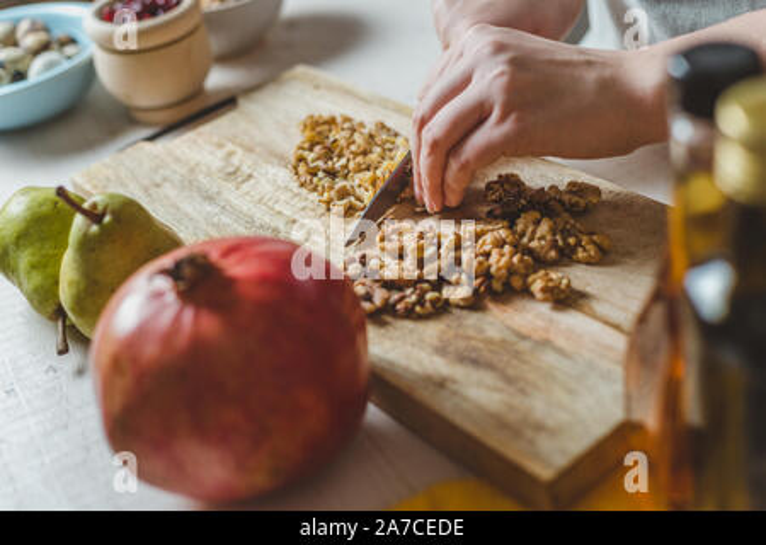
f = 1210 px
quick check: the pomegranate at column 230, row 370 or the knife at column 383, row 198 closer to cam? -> pomegranate
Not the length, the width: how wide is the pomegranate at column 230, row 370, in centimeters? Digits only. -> 9.9
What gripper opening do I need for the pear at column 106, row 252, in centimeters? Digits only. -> 6.0
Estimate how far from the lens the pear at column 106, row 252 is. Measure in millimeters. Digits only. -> 552
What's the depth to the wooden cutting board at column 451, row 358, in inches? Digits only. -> 21.0
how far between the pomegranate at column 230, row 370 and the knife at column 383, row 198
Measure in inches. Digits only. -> 8.0
